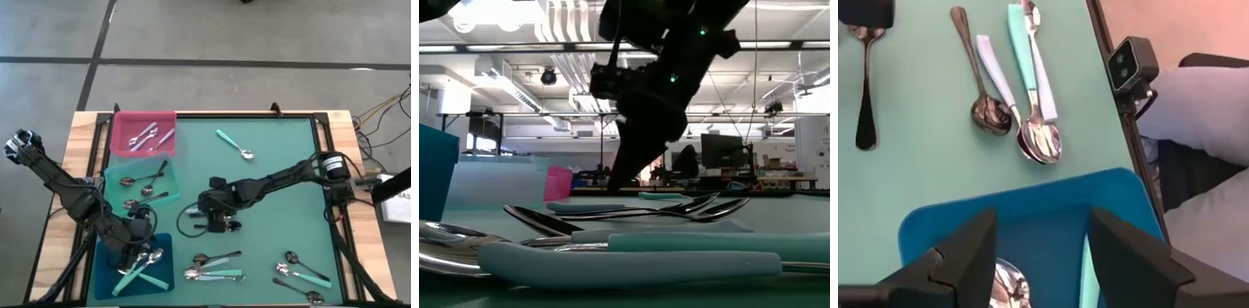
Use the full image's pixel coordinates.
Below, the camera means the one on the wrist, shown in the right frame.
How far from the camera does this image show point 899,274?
5.9 cm

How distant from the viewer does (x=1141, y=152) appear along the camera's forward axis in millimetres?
352

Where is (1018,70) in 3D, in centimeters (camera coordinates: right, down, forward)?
(-2.8, -9.0, 34.7)

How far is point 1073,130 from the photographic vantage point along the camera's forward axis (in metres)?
0.337

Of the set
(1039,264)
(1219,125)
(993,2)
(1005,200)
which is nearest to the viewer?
(1005,200)

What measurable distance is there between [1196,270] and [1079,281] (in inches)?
9.07

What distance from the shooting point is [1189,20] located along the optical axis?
6.133 ft

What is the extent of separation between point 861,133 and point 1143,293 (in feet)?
0.909

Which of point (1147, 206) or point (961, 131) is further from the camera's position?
point (961, 131)

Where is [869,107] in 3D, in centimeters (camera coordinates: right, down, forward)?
(-16.2, -4.4, 28.2)

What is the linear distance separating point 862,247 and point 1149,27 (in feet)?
5.984

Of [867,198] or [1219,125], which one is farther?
[1219,125]

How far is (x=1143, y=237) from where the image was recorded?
82 millimetres

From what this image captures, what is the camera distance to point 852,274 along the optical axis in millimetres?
229

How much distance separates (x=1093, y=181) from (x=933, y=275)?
8.43 inches

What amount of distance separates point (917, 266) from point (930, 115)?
0.256 meters

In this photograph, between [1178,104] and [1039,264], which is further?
[1178,104]

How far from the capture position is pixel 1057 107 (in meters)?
0.343

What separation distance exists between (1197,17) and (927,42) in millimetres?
1968

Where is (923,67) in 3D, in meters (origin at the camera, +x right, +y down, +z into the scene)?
(-0.122, -0.089, 0.315)

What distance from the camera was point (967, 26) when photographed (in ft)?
1.144

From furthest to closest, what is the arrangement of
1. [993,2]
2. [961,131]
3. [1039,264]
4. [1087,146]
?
[993,2] > [1087,146] > [961,131] > [1039,264]

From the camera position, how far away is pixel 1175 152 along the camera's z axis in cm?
74.3
